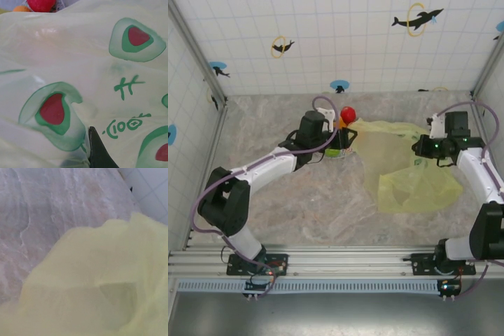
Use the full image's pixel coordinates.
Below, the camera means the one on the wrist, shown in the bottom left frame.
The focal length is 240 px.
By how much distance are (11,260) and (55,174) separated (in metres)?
0.244

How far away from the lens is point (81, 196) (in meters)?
0.505

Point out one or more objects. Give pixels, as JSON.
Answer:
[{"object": "plastic bag", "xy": [112, 318]}]

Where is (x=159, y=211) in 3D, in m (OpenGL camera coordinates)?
(0.205, 0.109, -0.696)

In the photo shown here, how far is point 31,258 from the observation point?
1.118ft

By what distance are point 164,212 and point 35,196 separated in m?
0.406

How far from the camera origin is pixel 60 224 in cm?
41.8

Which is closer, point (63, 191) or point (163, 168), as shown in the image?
point (63, 191)

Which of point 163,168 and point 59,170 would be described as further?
point 163,168

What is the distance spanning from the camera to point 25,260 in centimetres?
33.1

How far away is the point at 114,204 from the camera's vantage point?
1.877 ft

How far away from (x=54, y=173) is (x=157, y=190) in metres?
0.329

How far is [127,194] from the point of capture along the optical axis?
0.638 m

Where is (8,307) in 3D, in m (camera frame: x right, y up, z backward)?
(-0.093, -0.068, -0.279)

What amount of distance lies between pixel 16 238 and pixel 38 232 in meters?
0.046

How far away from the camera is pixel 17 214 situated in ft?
1.209

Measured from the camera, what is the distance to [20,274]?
0.315 m

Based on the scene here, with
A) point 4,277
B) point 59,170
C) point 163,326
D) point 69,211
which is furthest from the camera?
point 59,170
